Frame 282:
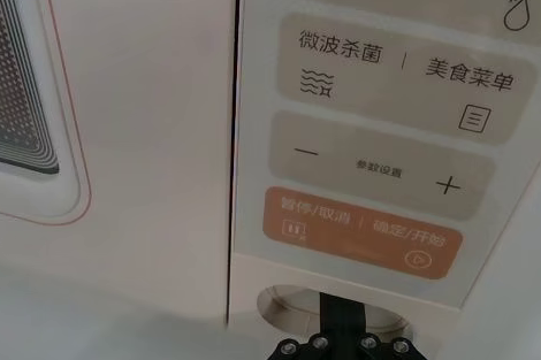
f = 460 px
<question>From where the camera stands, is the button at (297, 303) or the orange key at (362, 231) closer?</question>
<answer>orange key</answer>
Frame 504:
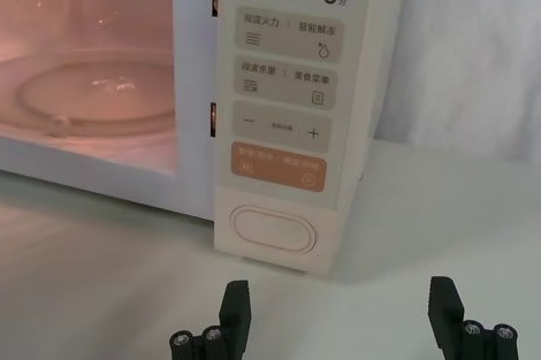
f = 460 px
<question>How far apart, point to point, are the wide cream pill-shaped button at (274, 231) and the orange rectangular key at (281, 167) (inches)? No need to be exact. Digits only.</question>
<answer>2</answer>
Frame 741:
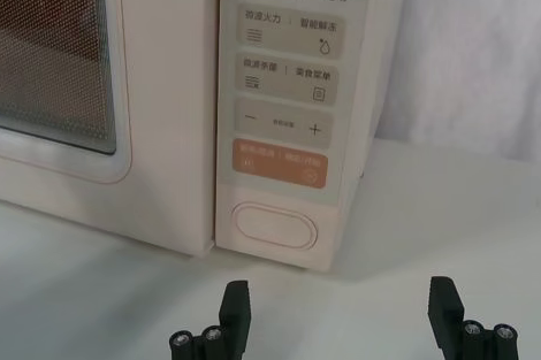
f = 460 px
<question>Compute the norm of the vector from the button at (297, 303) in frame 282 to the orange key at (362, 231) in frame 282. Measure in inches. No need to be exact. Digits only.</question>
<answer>2</answer>
